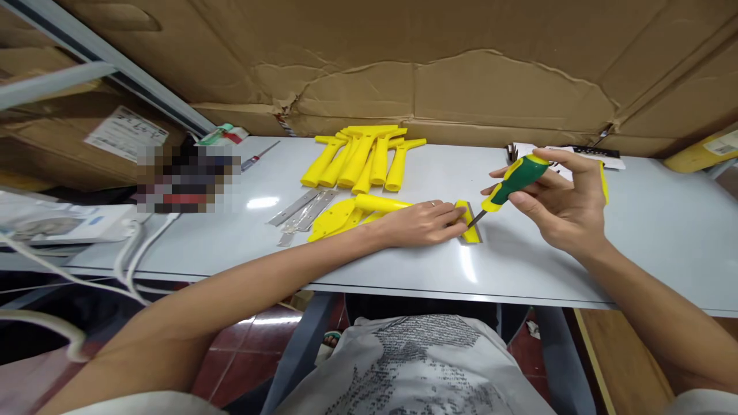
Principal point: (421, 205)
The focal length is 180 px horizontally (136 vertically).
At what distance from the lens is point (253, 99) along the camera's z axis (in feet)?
1.207

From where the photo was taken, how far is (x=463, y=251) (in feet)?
0.904

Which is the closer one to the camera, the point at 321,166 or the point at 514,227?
the point at 514,227

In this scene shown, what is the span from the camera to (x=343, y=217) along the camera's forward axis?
29.5 cm

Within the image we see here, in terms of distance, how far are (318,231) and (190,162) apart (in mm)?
442

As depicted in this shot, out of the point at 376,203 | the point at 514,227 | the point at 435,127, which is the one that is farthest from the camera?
the point at 435,127

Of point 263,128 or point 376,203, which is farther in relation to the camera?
point 263,128

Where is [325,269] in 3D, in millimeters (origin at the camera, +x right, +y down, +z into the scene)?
(-126, 111, 242)

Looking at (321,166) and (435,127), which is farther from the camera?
(435,127)

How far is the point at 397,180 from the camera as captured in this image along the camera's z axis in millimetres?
324

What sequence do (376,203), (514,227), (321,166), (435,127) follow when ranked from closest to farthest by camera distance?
(376,203) → (514,227) → (321,166) → (435,127)

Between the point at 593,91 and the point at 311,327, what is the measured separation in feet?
2.485

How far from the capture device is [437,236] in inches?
8.70

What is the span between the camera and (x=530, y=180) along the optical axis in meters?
0.172

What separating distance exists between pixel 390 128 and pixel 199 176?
1.228 ft

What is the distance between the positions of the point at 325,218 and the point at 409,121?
30.1 cm

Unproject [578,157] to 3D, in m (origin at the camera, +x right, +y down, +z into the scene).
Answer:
(0.125, -0.051, 0.148)

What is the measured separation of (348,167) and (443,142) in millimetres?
227

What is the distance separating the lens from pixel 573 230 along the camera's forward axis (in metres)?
0.172

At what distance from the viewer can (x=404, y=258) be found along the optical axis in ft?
0.874

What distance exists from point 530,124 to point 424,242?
380 millimetres

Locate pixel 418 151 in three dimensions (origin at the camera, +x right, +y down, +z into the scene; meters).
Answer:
(-0.009, -0.177, 0.450)

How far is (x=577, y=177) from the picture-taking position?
159 mm
